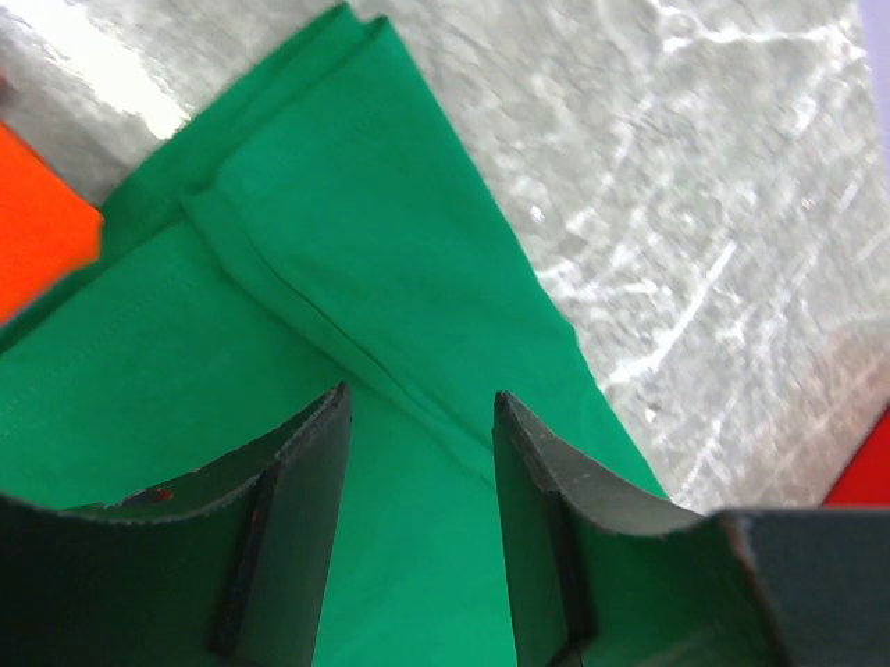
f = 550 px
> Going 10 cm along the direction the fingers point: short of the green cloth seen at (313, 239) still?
no
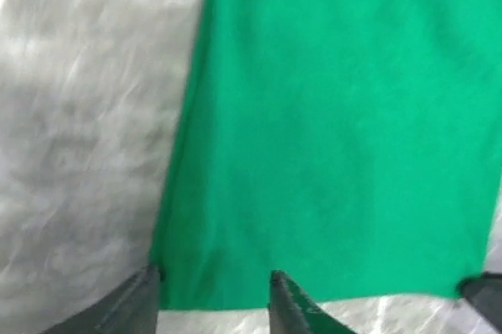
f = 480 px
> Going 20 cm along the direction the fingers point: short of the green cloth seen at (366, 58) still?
no
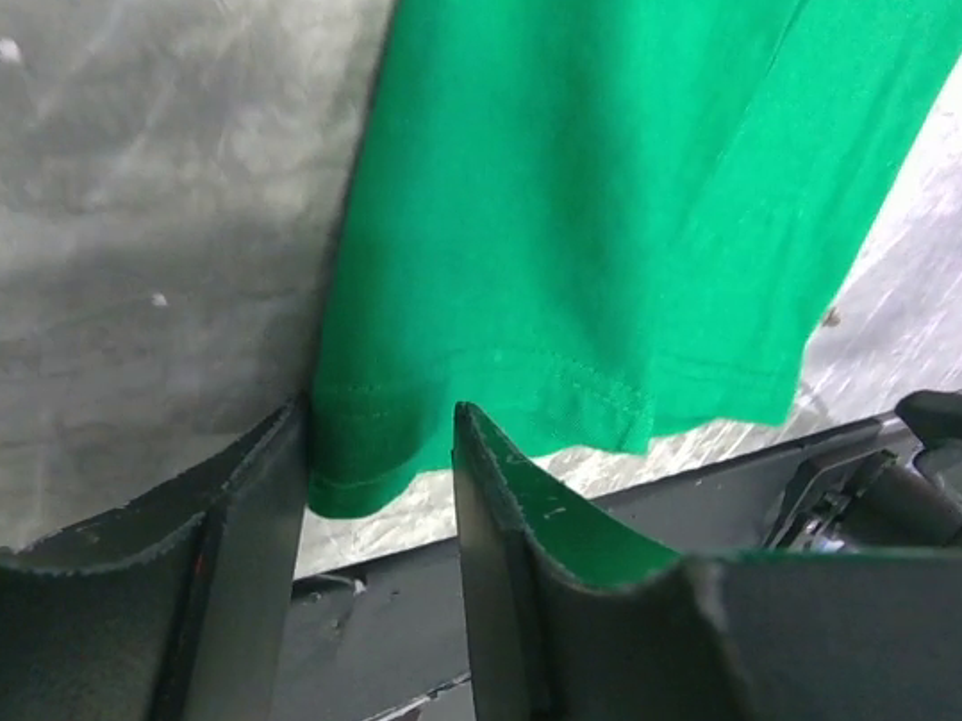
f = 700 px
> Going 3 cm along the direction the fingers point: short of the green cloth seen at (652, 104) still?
yes
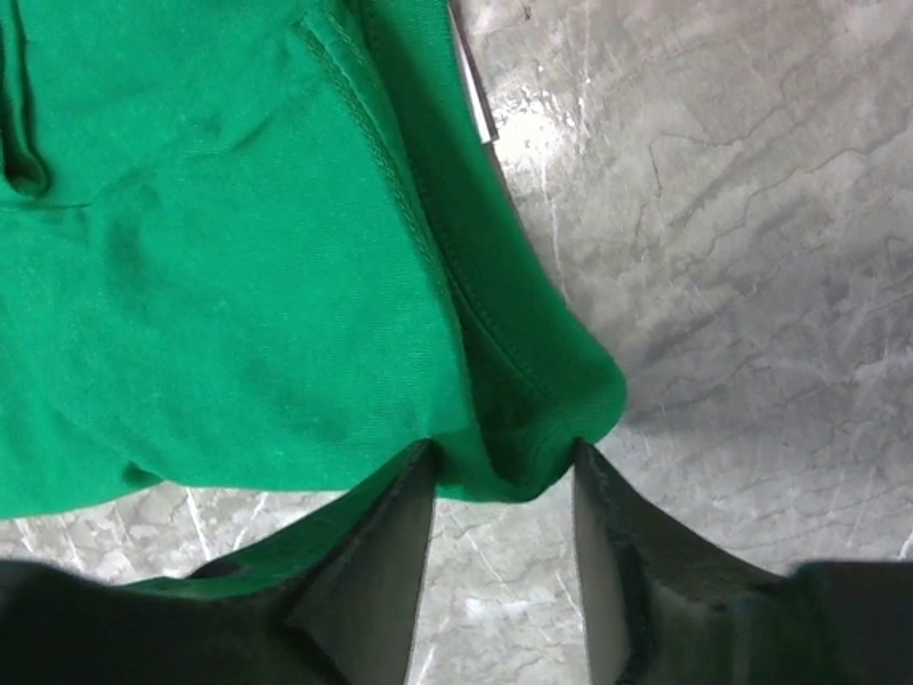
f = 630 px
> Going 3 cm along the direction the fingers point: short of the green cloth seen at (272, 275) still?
yes
